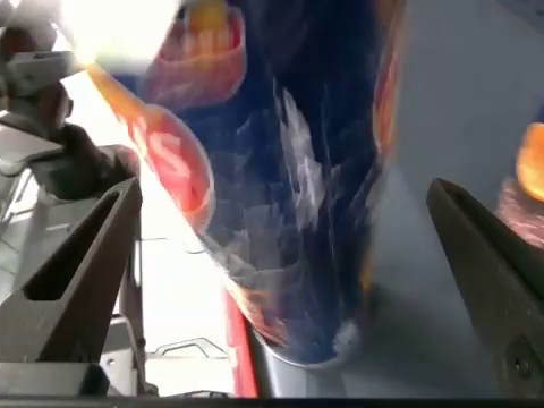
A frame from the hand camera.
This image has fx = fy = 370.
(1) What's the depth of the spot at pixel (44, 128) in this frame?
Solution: It's roughly 39 centimeters from the lens.
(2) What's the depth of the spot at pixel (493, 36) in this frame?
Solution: It's roughly 37 centimeters from the lens.
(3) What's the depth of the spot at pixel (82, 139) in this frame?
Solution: It's roughly 45 centimeters from the lens.
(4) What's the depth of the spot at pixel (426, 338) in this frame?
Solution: It's roughly 21 centimeters from the lens.
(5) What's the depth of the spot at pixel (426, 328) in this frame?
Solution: It's roughly 21 centimeters from the lens.
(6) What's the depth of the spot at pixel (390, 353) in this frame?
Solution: It's roughly 21 centimeters from the lens.
